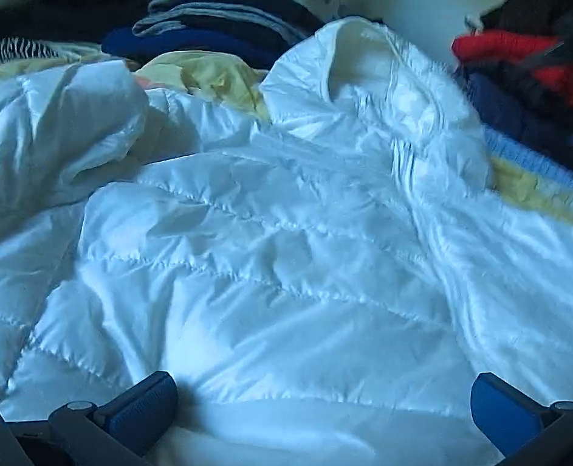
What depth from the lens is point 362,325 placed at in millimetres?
187

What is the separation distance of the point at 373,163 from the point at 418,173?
1.66 inches

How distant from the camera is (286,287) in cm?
19.4

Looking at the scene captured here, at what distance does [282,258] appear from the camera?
21.4cm

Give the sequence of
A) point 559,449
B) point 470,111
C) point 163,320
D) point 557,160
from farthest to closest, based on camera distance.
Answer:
point 557,160 > point 470,111 > point 163,320 > point 559,449

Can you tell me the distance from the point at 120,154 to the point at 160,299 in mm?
94

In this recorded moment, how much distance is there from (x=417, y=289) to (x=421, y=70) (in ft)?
1.116

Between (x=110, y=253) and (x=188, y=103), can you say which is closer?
(x=110, y=253)

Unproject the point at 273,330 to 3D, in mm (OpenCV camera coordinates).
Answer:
(-5, 36, 167)

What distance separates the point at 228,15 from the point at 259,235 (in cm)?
43.9

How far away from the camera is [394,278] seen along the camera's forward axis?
0.760 ft

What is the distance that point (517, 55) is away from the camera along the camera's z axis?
1409mm

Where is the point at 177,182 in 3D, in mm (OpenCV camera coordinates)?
(-58, -28, 239)

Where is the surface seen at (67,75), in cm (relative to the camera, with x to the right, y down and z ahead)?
(-11.4, -8.3, 20.7)

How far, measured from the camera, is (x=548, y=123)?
1323 millimetres

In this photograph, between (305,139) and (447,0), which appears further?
(447,0)

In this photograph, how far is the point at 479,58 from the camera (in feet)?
5.143

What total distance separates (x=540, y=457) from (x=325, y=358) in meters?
0.102

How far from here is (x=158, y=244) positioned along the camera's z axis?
191mm

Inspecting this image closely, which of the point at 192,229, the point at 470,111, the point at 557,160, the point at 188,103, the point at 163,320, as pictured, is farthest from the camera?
the point at 557,160

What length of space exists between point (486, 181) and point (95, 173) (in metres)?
0.337

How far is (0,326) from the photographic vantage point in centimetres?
12.7

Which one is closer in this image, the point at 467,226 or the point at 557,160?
the point at 467,226
